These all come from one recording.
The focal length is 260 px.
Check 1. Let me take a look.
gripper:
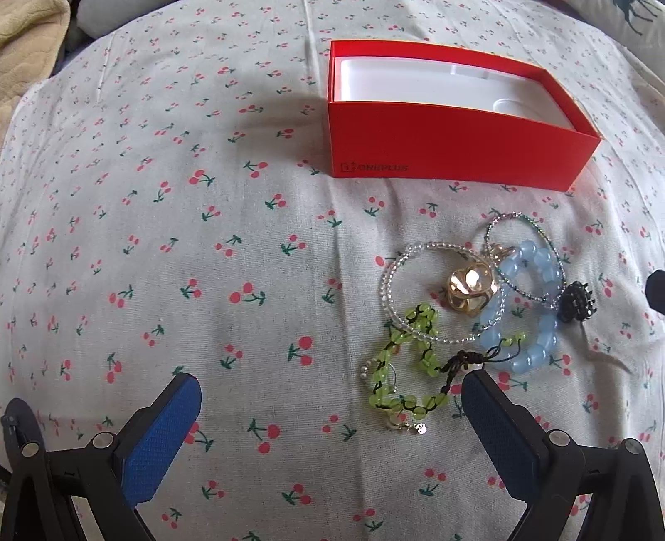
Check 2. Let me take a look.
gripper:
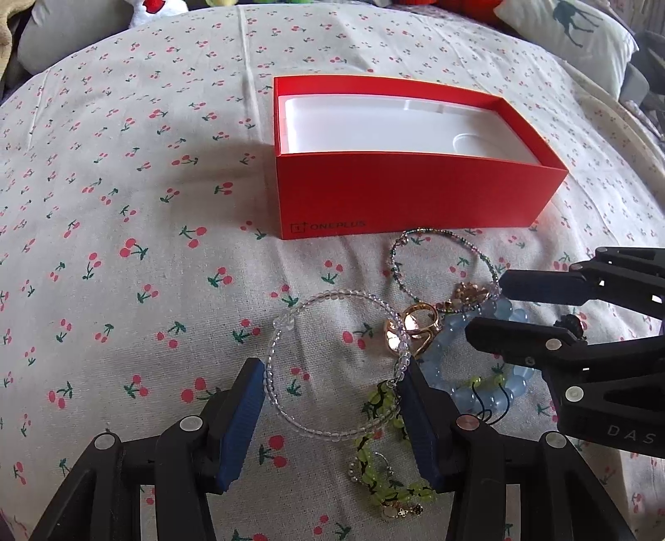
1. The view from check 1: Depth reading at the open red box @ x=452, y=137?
In camera coordinates, the open red box @ x=452, y=137 has a depth of 151 mm.
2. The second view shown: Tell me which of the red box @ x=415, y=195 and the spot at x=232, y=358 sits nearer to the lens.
From the camera's viewpoint, the closer of the red box @ x=415, y=195 and the spot at x=232, y=358 is the spot at x=232, y=358.
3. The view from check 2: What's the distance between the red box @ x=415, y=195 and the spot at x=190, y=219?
Straight-line distance, the red box @ x=415, y=195 to the spot at x=190, y=219: 124 mm.
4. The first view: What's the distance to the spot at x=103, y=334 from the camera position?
The z-distance from the camera to the spot at x=103, y=334 is 145 mm.
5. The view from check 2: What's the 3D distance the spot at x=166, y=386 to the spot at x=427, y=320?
In the real scene, the spot at x=166, y=386 and the spot at x=427, y=320 are separated by 130 mm, point to point.
